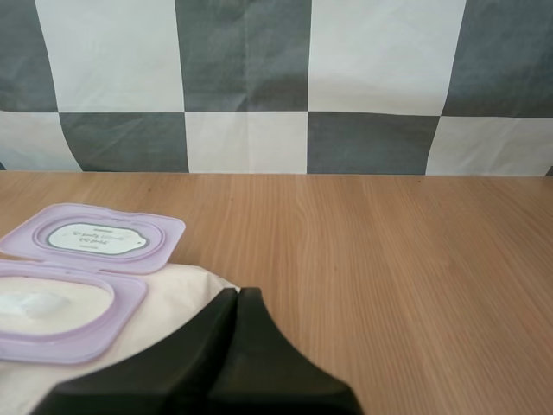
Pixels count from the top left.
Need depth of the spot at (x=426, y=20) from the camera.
That's 35.2 cm.

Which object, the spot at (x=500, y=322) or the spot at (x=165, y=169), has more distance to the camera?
My answer is the spot at (x=165, y=169).

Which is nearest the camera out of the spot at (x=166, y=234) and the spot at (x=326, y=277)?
the spot at (x=166, y=234)

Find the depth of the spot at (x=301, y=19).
37.1 cm.

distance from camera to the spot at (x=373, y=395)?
Its depth is about 20.7 cm.

